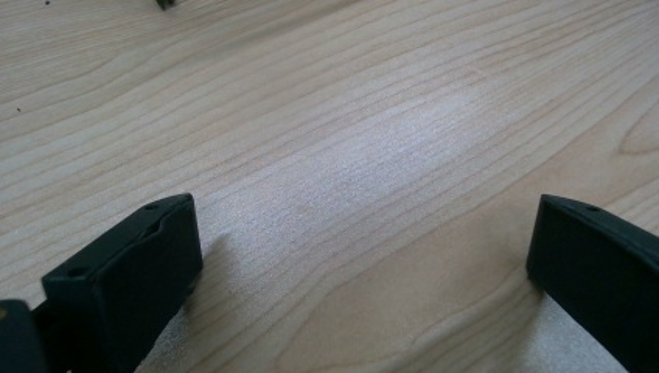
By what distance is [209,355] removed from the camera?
0.086m

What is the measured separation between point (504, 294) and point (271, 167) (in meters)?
0.079

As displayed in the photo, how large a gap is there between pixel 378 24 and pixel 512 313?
117 millimetres

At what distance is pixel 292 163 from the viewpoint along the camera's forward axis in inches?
4.37

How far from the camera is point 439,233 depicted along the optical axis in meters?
0.101

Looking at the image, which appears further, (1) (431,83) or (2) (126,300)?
(1) (431,83)

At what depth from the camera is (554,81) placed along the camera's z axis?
0.127 m

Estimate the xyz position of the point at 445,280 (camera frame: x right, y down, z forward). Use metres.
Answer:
(0.033, 0.027, 0.095)

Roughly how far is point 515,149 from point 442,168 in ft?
0.089

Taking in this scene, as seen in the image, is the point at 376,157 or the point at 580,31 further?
the point at 580,31

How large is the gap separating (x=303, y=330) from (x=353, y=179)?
47 millimetres

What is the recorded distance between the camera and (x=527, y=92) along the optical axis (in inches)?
4.91

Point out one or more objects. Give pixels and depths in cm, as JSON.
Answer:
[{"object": "table", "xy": [372, 117], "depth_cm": 11.9}]

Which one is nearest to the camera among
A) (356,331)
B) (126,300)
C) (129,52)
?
(126,300)

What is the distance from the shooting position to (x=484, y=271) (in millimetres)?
96

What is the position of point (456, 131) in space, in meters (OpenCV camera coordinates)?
(0.045, -0.019, 0.117)

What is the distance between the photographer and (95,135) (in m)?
0.116

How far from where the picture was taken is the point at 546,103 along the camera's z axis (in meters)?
0.123
